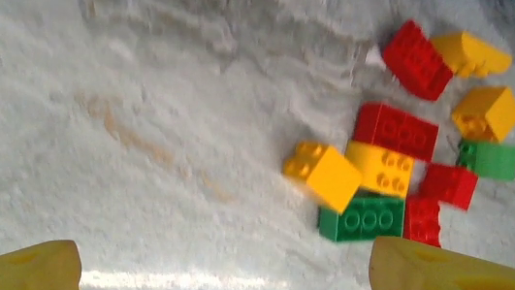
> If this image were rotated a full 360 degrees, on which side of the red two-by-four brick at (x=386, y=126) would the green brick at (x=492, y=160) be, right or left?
right
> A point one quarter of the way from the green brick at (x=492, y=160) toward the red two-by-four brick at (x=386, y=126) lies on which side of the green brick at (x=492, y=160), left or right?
left
